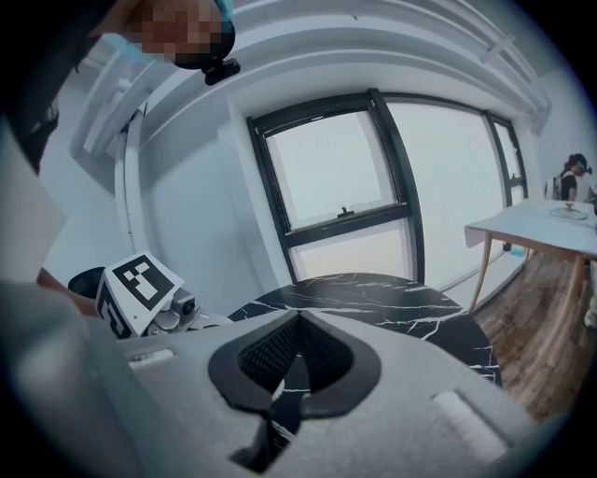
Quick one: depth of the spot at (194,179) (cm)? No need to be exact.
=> 63
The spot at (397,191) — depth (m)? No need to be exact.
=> 0.82
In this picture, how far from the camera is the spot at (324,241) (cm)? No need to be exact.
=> 97
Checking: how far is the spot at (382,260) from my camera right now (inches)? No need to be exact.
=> 38
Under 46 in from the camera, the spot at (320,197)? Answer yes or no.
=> Yes
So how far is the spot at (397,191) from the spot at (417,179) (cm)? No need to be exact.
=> 22
